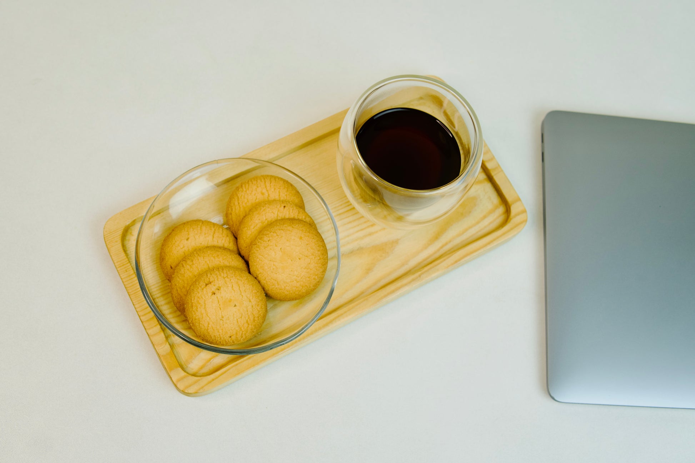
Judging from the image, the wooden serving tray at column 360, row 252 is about 0.295 m long.
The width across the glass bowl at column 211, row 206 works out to 0.140 m.
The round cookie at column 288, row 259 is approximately 0.051 m in width.
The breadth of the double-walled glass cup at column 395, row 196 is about 0.098 m.
